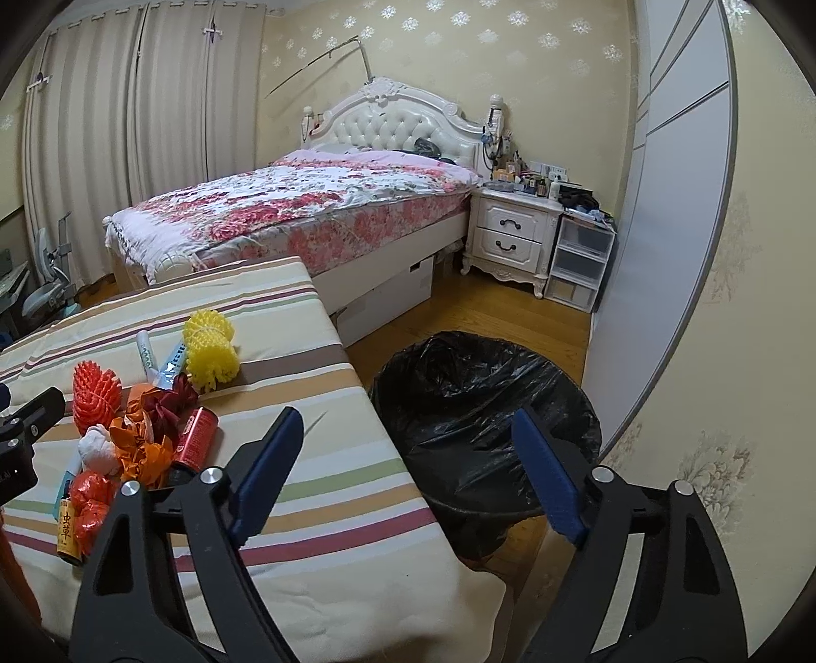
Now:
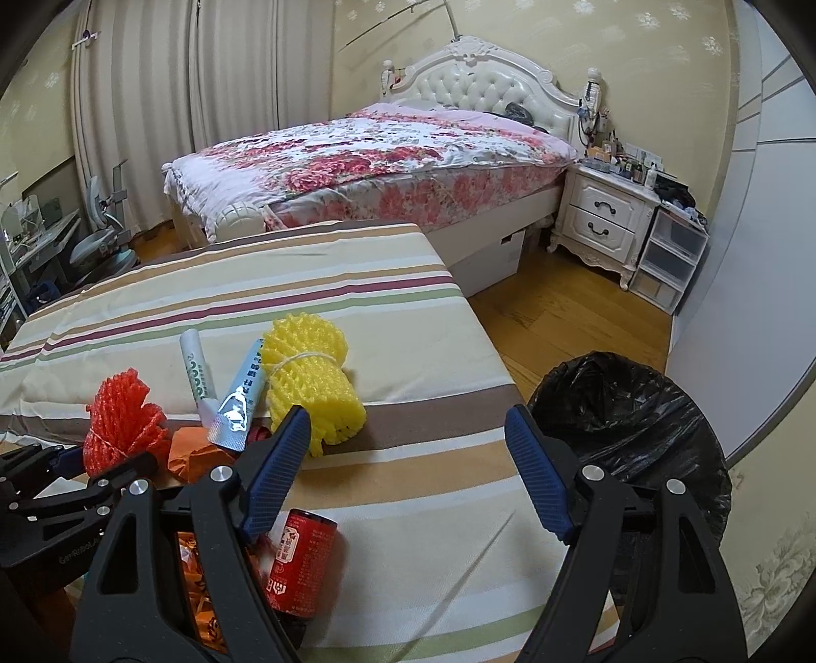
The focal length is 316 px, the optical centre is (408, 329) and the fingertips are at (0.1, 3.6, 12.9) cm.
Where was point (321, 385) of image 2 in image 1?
[213, 342]
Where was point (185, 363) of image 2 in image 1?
[139, 351]
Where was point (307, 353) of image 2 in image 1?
[207, 327]
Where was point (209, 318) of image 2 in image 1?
[154, 330]
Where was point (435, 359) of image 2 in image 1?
[290, 334]
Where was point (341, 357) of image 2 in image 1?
[229, 334]
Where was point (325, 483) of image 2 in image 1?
[216, 403]
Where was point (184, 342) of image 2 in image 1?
[138, 339]
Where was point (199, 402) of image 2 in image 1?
[147, 371]
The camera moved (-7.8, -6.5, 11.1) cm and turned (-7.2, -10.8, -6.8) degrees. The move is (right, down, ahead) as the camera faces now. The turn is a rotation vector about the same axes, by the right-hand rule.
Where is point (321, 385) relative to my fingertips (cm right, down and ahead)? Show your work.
Same point in image 1: (213, 342)
Lens distortion: noticeable, but triangulation still works here
Without the rotation = (213, 342) rotated by (7.2, 10.8, 6.8) degrees = (289, 285)
Parallax in y = 285 - 385 = -100 px
Pixels from centre = 285 - 329 = -44 px
Depth = (focal length * move down - pixels from centre * move ahead) / parallax = (316 * (-6.5) - (-44) * 11.1) / (-100) = (-2054 - (-488.4)) / (-100) = -1565.6 / (-100) = 15.7 cm
Right of the camera ~ -4.5 cm
Down from the camera ~ 2.9 cm
Offset = (right, down, depth) - fingertips = (-4.5, 2.9, 15.7) - (0.1, 3.6, 12.9) = (-4.6, -0.7, 2.8) cm
Between the fingers? no
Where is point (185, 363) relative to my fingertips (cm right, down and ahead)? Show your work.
Same point in image 1: (139, 351)
Lens distortion: too large to triangulate
Depth by eye ~ 17.8 cm
Right of the camera ~ -15.5 cm
Down from the camera ~ 2.4 cm
Offset = (right, down, depth) - fingertips = (-15.5, 2.4, 17.8) - (0.1, 3.6, 12.9) = (-15.6, -1.2, 4.9) cm
Between the fingers? no
